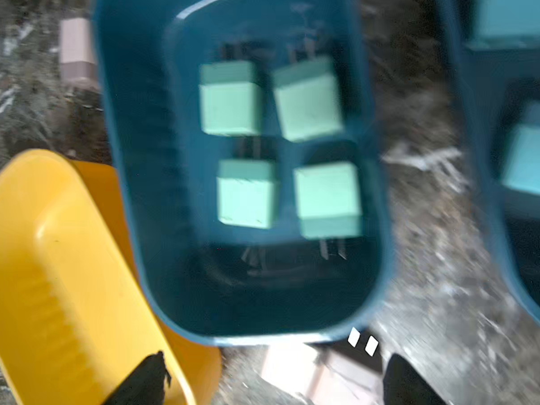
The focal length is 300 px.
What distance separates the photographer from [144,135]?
220 millimetres

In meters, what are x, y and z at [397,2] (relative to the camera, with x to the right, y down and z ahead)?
(0.087, -0.127, 0.201)

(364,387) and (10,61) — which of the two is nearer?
(364,387)

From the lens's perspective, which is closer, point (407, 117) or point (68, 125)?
point (407, 117)

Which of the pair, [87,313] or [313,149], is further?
[87,313]

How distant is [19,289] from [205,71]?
0.260 m

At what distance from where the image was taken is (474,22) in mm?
172

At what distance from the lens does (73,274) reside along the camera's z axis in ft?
0.998

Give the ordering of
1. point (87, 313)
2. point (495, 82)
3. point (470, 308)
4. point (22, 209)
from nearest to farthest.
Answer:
point (495, 82) → point (470, 308) → point (22, 209) → point (87, 313)

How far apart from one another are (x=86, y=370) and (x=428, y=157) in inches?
13.83

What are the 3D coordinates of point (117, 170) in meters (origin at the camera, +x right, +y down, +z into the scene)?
(-0.101, -0.020, 0.200)

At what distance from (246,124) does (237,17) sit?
0.277 feet

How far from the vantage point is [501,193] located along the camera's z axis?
7.56 inches

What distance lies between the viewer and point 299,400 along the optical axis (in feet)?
0.837

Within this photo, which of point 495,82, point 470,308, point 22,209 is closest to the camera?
point 495,82

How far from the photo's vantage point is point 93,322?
30.3 cm

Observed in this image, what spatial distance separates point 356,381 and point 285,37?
0.773ft

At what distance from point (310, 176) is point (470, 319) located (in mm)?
145

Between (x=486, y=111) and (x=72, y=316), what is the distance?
0.389 m

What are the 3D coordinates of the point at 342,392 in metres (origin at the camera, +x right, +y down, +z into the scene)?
(0.051, 0.124, 0.216)

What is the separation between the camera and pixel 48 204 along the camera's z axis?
28.7cm

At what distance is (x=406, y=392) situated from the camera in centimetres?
7.5

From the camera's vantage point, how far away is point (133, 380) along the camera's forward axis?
0.081 metres
